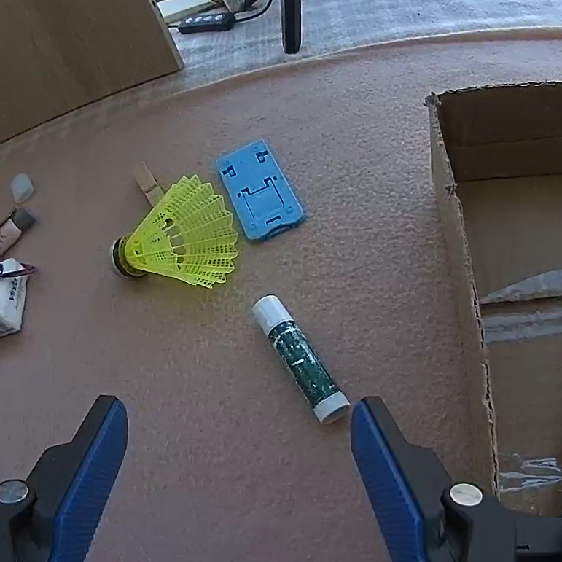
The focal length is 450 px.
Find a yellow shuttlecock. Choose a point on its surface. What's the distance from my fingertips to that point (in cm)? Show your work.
Where the fingertips would meet: at (240, 411), depth ≈ 12.9 cm
Yellow shuttlecock: at (188, 237), depth ≈ 24.6 cm
Forward = object depth − fingertip depth = 24.6 − 12.9 = 11.7 cm
Right of the fingertips ≈ -2.8 cm
Down from the fingertips ≈ -6.4 cm
Straight-line distance = √(forward² + right² + down²) = √(11.7² + (-2.8)² + (-6.4)²) = 13.6 cm
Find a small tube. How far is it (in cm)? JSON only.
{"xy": [277, 323], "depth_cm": 21.4}
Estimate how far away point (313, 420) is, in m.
0.20
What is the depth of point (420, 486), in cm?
7.6
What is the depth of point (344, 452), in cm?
18.7
